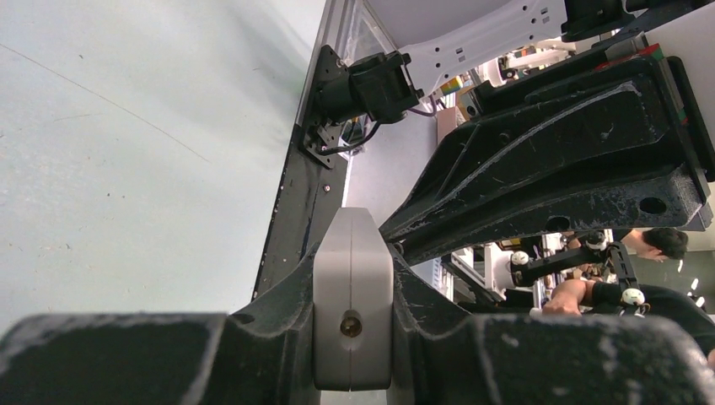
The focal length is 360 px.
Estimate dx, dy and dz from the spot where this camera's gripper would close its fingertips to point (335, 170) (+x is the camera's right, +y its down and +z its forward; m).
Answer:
(-0.036, -0.069, 0.402)

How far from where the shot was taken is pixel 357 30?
0.68 m

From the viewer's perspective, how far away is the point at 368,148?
2.122 ft

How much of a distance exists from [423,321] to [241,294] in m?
0.35

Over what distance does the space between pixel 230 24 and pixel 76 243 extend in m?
0.30

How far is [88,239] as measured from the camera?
28.1 cm

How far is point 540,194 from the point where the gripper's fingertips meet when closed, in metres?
0.08

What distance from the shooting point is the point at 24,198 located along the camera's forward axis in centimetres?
25.3

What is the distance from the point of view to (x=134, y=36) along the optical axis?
1.091 ft

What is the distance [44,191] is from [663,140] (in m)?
0.36

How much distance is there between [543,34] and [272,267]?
1.383 feet

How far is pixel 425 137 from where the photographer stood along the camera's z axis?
2.906 ft

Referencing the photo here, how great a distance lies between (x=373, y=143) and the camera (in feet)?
2.19

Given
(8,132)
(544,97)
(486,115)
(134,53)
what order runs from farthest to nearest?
(134,53)
(8,132)
(486,115)
(544,97)

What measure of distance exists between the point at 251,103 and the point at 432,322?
421 millimetres

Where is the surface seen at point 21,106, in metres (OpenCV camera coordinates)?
(-0.244, -0.069, 0.259)

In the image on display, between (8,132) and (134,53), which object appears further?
(134,53)

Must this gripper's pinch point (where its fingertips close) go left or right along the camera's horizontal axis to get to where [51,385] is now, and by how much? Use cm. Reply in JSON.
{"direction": "left", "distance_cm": 2.4}

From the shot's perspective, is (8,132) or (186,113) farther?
(186,113)

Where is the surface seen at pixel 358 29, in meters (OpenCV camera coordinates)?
(-0.003, -0.326, 0.681)

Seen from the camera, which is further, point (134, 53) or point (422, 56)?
point (422, 56)

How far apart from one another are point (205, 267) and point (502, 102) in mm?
307

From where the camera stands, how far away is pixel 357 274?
0.279 ft

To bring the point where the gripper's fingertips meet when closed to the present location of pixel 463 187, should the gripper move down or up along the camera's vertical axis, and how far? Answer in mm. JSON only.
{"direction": "up", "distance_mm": 26}

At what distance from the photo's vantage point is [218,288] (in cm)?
36.8

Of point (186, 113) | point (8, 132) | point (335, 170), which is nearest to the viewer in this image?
point (8, 132)

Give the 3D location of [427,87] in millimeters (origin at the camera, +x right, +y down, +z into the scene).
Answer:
(85, -146, 458)
